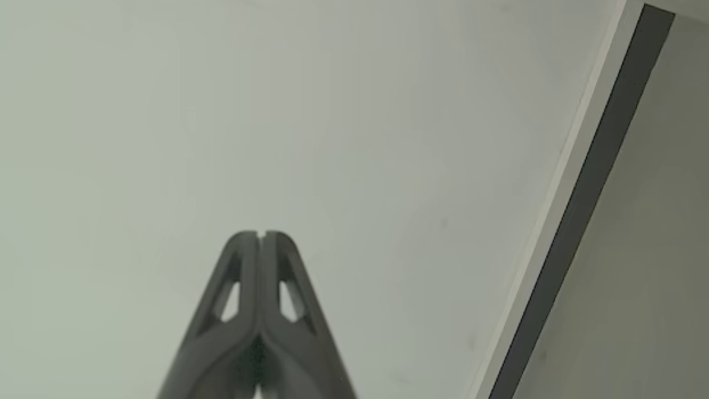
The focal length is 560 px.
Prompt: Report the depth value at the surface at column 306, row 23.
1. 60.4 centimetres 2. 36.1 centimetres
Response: 1. 60.4 centimetres

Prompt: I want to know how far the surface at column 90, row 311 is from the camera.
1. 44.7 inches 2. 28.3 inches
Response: 2. 28.3 inches

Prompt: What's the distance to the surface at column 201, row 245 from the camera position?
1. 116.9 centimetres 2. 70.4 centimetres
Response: 2. 70.4 centimetres

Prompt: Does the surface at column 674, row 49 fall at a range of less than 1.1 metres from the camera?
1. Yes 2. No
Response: 1. Yes

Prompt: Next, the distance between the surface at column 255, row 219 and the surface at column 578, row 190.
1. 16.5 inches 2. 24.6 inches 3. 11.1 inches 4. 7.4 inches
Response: 1. 16.5 inches

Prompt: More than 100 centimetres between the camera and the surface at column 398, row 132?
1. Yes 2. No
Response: 2. No

